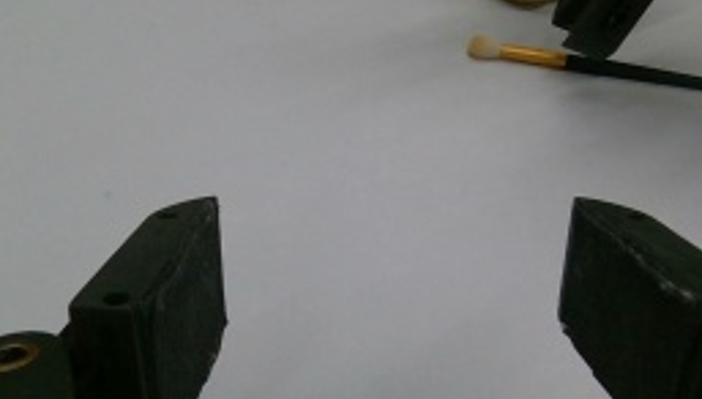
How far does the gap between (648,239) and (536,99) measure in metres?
0.223

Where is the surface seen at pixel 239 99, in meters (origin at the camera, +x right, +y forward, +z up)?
(-0.051, 0.276, 0.046)

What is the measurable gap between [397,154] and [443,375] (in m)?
0.109

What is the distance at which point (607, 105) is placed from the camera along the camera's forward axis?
30.4 cm

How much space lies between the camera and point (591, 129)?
0.936 ft

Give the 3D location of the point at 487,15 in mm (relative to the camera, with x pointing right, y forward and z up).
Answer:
(84, 370, 113)

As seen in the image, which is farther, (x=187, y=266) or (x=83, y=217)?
(x=83, y=217)

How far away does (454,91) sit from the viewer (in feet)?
0.982

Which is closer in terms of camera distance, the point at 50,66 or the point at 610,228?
the point at 610,228

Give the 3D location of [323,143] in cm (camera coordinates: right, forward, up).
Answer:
(-1.2, 25.7, 2.4)

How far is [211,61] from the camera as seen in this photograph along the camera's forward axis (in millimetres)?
301

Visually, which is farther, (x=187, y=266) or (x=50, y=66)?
(x=50, y=66)

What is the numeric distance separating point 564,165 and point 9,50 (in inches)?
10.55

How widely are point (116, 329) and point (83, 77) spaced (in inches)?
9.48

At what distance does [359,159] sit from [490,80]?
0.103m

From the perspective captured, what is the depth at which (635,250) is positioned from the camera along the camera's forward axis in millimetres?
86

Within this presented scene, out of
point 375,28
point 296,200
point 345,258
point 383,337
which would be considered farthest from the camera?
point 375,28

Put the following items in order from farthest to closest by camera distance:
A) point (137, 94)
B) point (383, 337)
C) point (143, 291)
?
point (137, 94) → point (383, 337) → point (143, 291)

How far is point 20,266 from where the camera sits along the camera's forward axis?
0.626ft

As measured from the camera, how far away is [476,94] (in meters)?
0.300

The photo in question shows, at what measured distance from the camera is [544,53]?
0.324 metres

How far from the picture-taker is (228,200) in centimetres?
22.5
